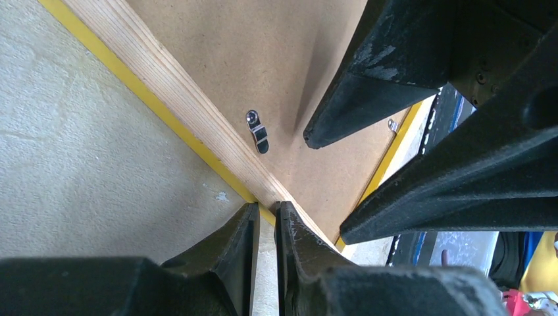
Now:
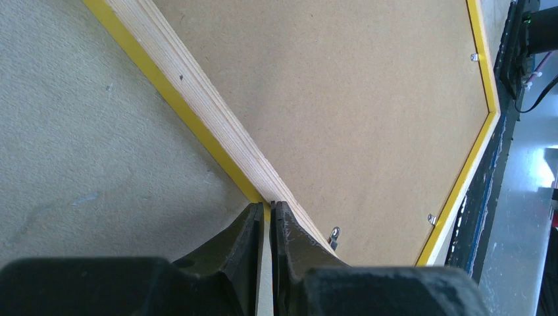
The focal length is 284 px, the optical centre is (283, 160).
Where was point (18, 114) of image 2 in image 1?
out of view
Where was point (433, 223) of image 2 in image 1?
[394, 131]
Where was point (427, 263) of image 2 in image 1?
[385, 175]
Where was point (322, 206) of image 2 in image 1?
[223, 75]
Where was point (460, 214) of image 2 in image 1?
[428, 131]
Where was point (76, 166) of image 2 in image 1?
out of view
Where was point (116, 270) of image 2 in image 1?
on the gripper
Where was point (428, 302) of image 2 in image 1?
on the gripper
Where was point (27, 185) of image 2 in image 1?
out of view
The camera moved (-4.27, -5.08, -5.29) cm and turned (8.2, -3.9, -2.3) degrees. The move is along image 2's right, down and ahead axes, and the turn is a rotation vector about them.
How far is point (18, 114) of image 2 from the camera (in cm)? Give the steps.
Match in image 1: out of view, so can't triangulate
Depth ~ 10.0 cm
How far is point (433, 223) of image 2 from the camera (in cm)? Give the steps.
Match in image 1: (394, 131)
Lens distortion: small
Without the rotation = (394, 131) rotated by (-8.2, 3.9, 2.3) degrees = (417, 176)
Shift in y = 176 - 223 = -47 px
Pixels from centre = 176 - 160 = 16 px
Depth = (focal length * move down - pixels from centre * move ahead) / shift = (284 * (-5.08) - 16 * (-5.29)) / (-47) = (-1442.72 - (-84.64)) / (-47) = -1358.08 / (-47) = 28.9 cm
